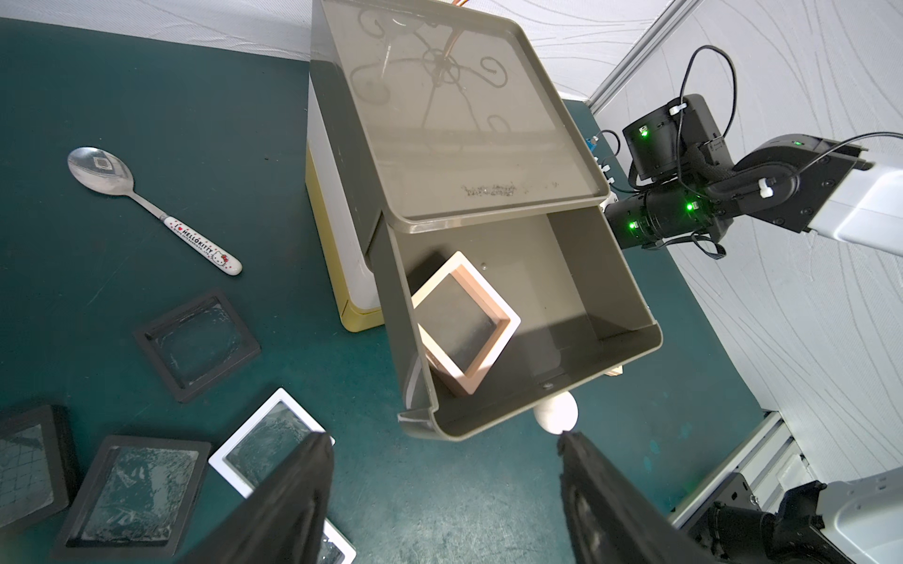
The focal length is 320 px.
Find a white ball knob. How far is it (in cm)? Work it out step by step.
Pixel: (556, 410)
Edges: (538, 422), (577, 406)
Size in pixels = sqrt((577 - 538)^2 + (422 - 406)^2) = 42 px
Real size: about 2.7 cm
Depth = focal length * real size / size in pixels = 320 * 2.7 / 42 = 20.6 cm
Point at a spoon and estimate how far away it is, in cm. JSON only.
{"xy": [95, 167], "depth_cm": 29.3}
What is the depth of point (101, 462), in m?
0.23
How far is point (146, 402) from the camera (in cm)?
25.9
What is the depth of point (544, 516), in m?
0.35
